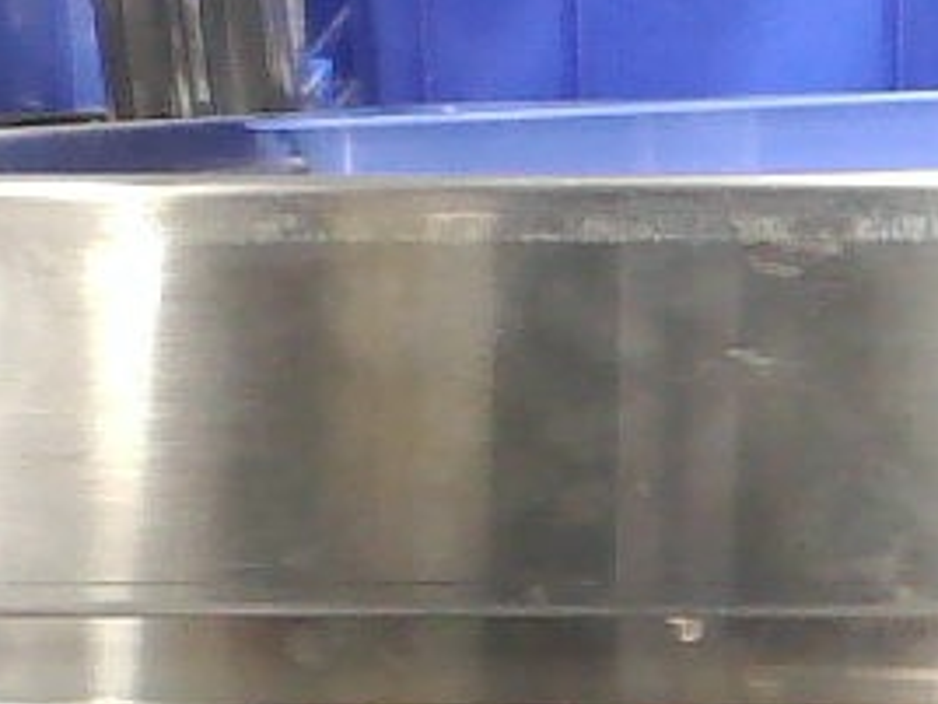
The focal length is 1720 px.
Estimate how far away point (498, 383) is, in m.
0.267
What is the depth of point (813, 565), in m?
0.271
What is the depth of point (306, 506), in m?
0.272
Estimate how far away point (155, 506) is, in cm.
27.2
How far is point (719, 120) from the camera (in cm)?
49.8
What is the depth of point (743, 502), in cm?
26.9
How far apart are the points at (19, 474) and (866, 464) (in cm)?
13.3
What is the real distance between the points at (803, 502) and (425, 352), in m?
0.063
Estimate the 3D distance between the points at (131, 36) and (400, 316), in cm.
87.3
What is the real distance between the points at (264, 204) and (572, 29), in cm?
51.1
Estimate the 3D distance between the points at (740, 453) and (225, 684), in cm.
10.8
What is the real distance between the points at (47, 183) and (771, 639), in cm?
14.1
